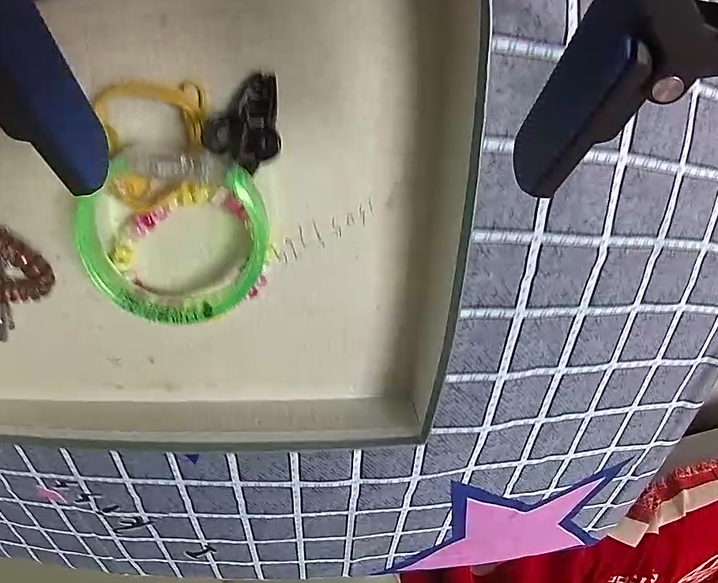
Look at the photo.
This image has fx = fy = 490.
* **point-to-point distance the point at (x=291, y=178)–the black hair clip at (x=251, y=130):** 28 mm
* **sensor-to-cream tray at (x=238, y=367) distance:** 239 mm
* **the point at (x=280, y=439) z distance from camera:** 234 mm
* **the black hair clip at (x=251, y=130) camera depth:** 167 mm
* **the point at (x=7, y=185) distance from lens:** 170 mm
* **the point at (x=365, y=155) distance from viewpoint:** 187 mm
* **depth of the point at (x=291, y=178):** 189 mm
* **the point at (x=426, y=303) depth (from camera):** 218 mm
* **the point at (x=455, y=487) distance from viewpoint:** 322 mm
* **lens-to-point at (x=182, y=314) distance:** 194 mm
